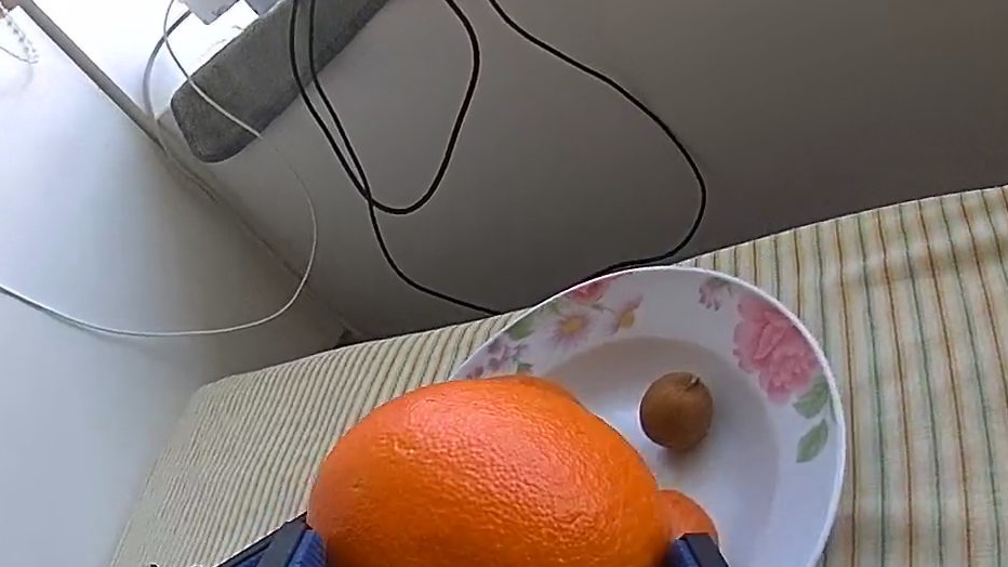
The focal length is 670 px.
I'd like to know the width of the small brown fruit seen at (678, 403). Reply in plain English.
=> For the small brown fruit seen at (678, 403), the width is 25 mm.
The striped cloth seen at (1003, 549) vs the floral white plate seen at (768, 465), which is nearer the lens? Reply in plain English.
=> Out of the striped cloth seen at (1003, 549) and the floral white plate seen at (768, 465), closest to the camera is the striped cloth.
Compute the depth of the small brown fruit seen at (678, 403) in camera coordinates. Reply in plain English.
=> The small brown fruit seen at (678, 403) sits 219 mm from the camera.
